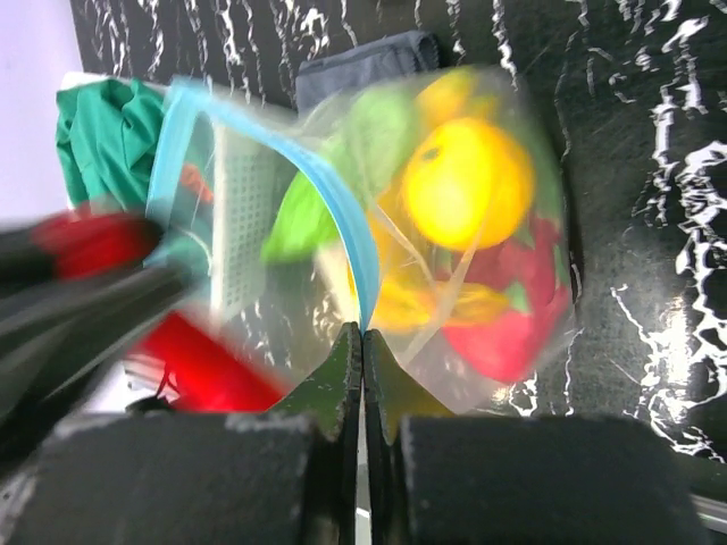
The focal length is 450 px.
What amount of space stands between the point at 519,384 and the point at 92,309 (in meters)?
0.350

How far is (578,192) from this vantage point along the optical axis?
32.6cm

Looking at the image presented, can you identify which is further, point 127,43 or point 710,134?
point 127,43

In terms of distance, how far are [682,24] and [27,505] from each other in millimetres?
368

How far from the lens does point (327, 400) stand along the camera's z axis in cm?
8.5

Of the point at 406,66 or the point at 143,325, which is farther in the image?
the point at 406,66

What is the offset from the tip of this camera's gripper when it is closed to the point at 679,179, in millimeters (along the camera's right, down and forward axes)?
(206, -83, 138)

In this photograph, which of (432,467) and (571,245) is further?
(571,245)

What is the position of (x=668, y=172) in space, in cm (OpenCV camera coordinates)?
(19.8, -7.0, 29.0)

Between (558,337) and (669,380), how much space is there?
7.9cm

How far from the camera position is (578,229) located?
0.331m

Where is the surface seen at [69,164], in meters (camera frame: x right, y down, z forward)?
(-0.364, -0.139, 0.538)

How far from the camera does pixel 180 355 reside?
16.5 centimetres

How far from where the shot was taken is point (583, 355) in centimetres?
34.7

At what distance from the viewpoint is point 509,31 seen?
13.06 inches

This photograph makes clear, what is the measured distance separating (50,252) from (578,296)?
0.334 meters

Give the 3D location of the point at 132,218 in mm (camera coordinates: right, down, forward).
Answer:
(-66, -16, 124)

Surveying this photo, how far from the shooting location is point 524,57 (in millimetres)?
329

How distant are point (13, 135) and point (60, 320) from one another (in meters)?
0.829

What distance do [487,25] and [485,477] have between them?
38.2 centimetres

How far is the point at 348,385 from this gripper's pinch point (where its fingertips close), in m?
0.056

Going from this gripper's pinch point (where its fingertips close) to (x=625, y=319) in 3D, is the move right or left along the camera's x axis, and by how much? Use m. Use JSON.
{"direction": "right", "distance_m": 0.190}

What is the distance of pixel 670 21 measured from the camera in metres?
0.274

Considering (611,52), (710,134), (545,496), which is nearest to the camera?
(545,496)

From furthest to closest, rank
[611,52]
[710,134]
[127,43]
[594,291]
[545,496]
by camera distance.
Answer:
[127,43] > [594,291] > [611,52] > [710,134] > [545,496]

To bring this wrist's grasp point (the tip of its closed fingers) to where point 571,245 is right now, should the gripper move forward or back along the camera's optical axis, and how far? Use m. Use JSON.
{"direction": "forward", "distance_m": 0.187}

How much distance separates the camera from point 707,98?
10.68 inches
